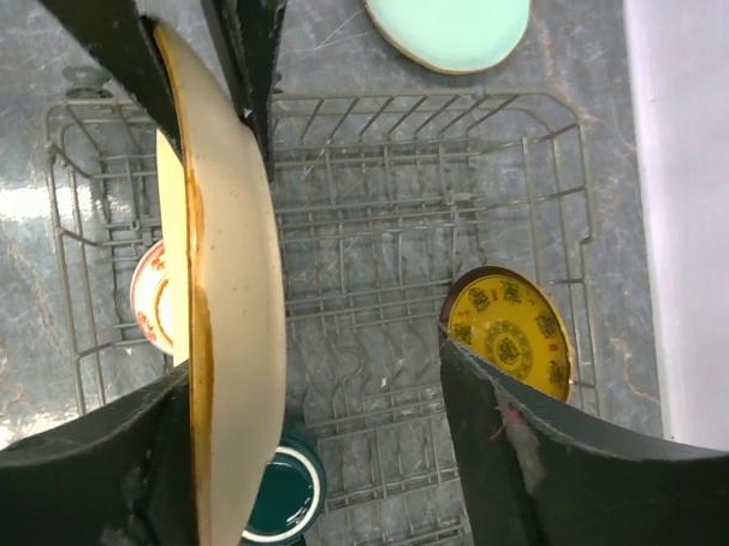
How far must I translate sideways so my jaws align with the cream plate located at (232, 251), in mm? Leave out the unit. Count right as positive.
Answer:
-26
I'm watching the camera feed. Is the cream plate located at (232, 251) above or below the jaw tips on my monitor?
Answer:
above
